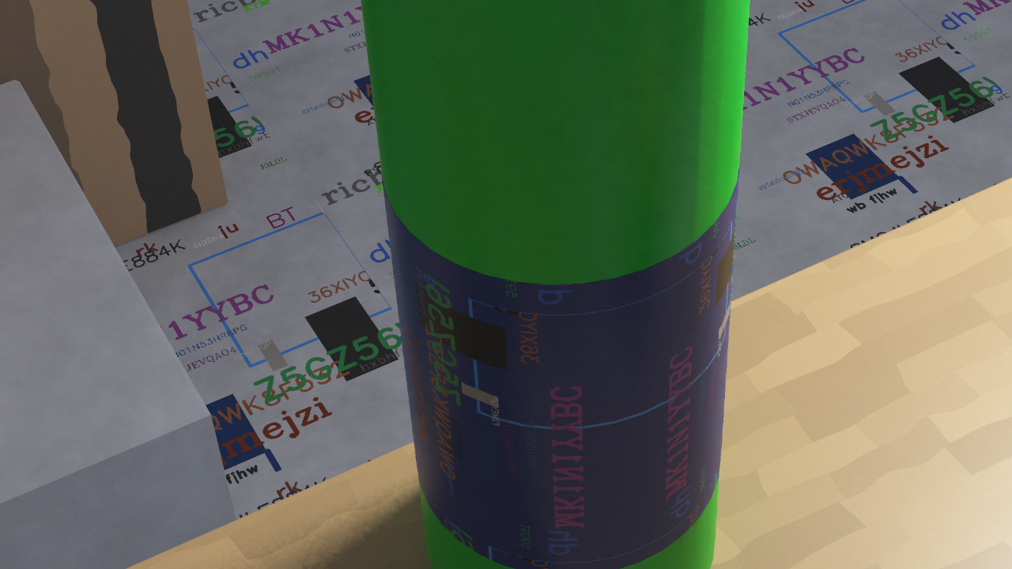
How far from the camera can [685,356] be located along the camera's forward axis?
1.539ft

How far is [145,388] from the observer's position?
1.504 m

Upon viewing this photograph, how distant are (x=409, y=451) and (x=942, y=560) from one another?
0.168 m

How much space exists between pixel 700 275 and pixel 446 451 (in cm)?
9.1

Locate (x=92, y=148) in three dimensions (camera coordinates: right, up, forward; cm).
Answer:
(-41.1, 13.6, 187.9)

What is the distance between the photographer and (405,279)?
1.532 ft

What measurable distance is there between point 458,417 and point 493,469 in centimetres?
1.8

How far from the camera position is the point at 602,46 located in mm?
385

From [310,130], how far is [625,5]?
173.6 centimetres

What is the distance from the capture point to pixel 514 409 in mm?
469

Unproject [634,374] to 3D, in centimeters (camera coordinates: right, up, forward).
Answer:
(3.1, -2.2, 46.2)

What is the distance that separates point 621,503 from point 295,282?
145.7cm

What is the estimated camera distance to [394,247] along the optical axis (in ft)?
1.531

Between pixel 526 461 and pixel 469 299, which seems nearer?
pixel 469 299

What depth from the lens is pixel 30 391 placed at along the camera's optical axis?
1507 mm

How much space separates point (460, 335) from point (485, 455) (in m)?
0.044

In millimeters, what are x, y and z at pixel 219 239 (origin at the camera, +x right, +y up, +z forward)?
(-301, 48, 1981)

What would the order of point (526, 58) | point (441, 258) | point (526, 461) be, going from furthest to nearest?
point (526, 461) → point (441, 258) → point (526, 58)

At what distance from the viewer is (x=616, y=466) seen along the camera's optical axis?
48.5 cm

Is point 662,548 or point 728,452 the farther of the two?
point 728,452

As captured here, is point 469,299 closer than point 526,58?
No

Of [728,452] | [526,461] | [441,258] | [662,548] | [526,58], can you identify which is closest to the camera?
[526,58]

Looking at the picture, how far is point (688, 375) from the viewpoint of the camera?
0.476m
